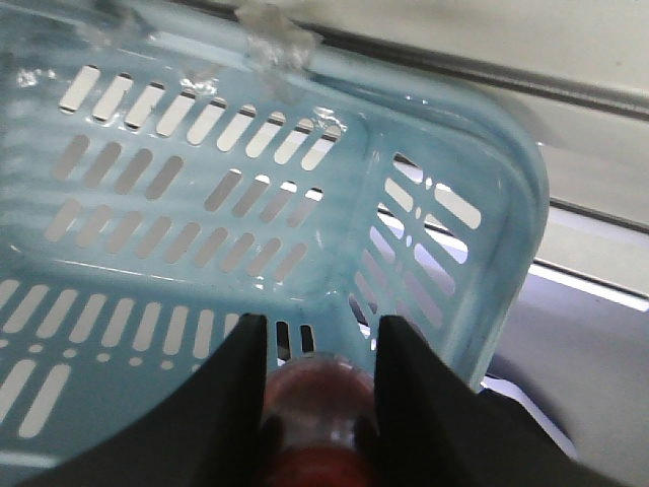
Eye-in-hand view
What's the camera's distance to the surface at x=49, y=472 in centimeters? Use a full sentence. The distance from the camera to the surface at x=49, y=472 is 6.0 centimetres.
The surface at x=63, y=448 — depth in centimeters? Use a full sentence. The estimated depth of the surface at x=63, y=448 from the camera is 23.6 centimetres.
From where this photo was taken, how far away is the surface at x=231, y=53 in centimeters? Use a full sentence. From the viewpoint of this photo, the surface at x=231, y=53 is 14.4 centimetres away.
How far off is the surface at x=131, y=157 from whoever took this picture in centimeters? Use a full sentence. Relative to the camera, the surface at x=131, y=157 sits at a depth of 28.1 centimetres.
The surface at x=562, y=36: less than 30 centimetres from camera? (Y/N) Y
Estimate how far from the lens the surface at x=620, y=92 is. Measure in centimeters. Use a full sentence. Looking through the camera, the surface at x=620, y=92 is about 17.4 centimetres away.
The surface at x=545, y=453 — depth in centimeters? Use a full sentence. Looking through the camera, the surface at x=545, y=453 is about 6.7 centimetres away.
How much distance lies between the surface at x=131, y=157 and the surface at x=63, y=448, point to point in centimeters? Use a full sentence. The actual distance between the surface at x=131, y=157 and the surface at x=63, y=448 is close to 15.0 centimetres.
